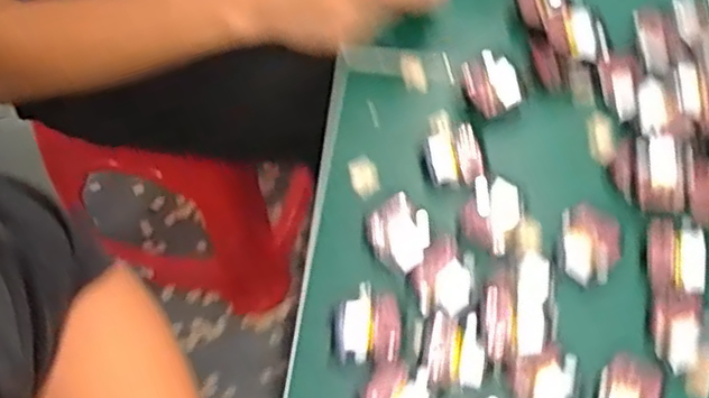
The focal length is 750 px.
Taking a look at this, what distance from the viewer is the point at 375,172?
1.668ft

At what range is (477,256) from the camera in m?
0.468

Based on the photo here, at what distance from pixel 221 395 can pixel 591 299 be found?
820 millimetres

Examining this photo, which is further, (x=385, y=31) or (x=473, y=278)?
(x=385, y=31)

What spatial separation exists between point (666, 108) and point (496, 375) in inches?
9.09

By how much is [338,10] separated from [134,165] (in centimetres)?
50.7

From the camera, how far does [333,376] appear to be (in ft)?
1.436

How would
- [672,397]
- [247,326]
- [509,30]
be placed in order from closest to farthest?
1. [672,397]
2. [509,30]
3. [247,326]

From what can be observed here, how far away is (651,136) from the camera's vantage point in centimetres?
50.6

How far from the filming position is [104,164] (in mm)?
953

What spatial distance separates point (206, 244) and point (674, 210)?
937 millimetres

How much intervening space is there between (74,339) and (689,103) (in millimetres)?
424

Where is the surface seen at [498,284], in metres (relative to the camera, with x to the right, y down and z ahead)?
(0.088, 0.052, 0.452)

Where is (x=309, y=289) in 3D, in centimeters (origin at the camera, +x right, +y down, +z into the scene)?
(-2.8, 5.6, 46.1)

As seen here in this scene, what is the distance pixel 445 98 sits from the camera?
0.542 metres

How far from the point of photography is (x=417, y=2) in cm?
52.7

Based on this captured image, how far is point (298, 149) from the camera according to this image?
71.1 cm

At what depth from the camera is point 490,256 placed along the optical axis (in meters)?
0.474

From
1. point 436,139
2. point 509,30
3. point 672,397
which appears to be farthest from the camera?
point 509,30

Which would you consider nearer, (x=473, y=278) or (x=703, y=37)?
(x=473, y=278)

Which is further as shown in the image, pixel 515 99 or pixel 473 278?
pixel 515 99

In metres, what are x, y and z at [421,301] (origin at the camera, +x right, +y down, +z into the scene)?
(0.041, 0.062, 0.453)
